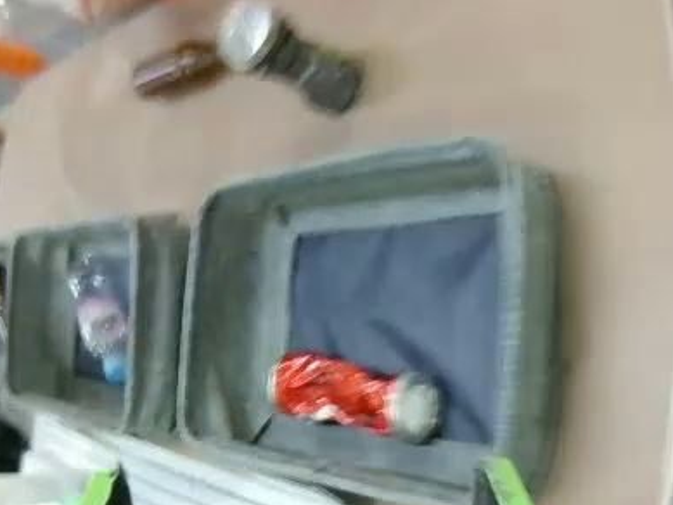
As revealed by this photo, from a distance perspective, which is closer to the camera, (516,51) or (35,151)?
(516,51)

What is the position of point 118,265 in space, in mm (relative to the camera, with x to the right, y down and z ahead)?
(-261, 13, 723)

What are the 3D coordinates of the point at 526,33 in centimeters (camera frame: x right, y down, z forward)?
(15.0, -17.3, 46.1)

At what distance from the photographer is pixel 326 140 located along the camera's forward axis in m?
0.573

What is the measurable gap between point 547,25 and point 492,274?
20.1 centimetres

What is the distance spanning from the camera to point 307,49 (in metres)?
0.505

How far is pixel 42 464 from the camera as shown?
1049 mm

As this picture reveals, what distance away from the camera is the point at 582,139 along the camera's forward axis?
416 millimetres

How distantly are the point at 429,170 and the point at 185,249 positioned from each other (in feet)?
0.915

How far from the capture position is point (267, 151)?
0.620 meters

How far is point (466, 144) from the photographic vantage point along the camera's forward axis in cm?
37.5

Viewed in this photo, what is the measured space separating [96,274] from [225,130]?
25.1cm

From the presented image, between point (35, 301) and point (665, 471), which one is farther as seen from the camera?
point (35, 301)

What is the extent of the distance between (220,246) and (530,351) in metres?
0.292

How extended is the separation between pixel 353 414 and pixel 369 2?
15.10 inches

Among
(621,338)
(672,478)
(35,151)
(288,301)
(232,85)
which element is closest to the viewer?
(672,478)

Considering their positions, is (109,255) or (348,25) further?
(109,255)

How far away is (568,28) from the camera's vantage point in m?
0.439

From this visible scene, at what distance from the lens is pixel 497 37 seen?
0.478 meters

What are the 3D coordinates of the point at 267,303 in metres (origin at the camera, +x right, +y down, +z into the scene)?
(-0.061, 0.045, 0.555)

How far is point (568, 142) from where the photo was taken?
0.423 metres

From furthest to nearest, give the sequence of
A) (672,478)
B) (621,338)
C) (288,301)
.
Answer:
(288,301) → (621,338) → (672,478)

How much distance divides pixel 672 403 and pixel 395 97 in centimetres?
33.1
